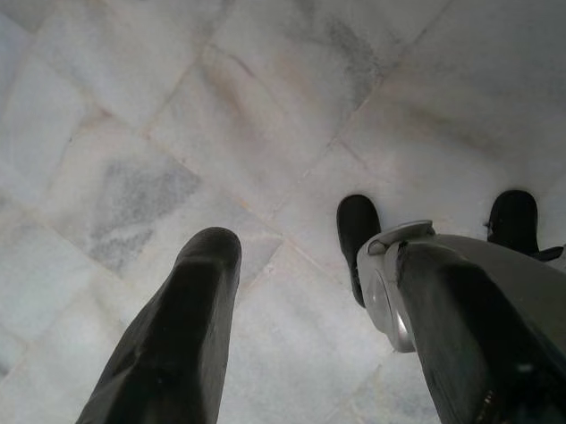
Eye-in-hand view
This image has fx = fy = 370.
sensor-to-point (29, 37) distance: 67.0 centimeters
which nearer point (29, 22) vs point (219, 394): Point (219, 394)
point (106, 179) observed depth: 67.6 centimeters
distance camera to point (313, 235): 63.7 centimeters
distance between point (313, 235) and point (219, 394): 56.1 centimeters
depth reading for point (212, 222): 65.8 centimeters
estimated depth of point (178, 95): 64.4 centimeters
